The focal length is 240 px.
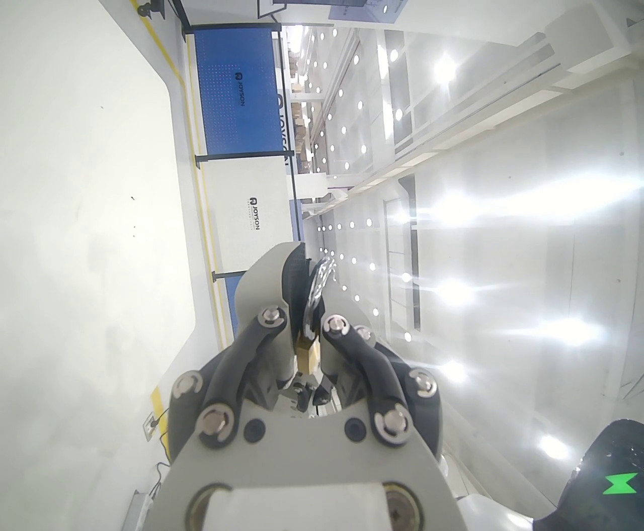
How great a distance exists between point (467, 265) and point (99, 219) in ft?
15.98

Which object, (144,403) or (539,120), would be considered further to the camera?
(539,120)

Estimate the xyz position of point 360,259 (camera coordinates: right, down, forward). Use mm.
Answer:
(1367, -166, 6896)

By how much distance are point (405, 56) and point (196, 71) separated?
3793mm

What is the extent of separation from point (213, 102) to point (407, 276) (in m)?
4.79

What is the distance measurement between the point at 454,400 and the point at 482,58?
5.96 m

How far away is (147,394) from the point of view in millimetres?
384

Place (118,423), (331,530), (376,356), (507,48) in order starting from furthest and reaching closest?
(507,48)
(118,423)
(376,356)
(331,530)

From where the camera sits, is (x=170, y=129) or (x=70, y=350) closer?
(x=70, y=350)

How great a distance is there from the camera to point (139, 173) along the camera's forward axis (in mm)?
402

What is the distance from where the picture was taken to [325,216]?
759.6 centimetres

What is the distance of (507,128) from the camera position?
11.214 ft

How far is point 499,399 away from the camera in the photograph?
3.89 metres

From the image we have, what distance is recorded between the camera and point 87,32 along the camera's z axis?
26.3cm

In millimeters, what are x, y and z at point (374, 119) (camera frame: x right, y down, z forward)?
(1360, -3226, 5243)

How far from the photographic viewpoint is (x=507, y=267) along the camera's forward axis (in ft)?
11.82

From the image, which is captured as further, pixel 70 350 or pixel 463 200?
pixel 463 200

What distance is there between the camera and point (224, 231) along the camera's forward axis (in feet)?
10.14

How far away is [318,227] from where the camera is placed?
7563 mm

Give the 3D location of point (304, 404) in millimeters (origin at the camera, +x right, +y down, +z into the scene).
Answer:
(-8, 131, 224)

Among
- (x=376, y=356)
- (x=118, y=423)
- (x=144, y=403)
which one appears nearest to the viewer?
(x=376, y=356)

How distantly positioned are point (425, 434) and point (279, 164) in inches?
128.41

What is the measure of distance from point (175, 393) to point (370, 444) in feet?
0.18
